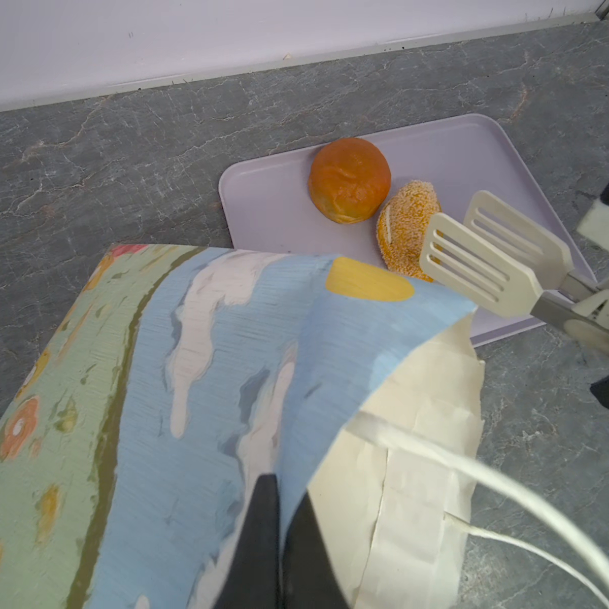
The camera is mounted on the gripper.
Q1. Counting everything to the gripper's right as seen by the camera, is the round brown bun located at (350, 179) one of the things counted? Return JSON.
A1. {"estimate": "yes"}

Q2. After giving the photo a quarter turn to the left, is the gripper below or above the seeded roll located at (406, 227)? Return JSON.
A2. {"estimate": "below"}

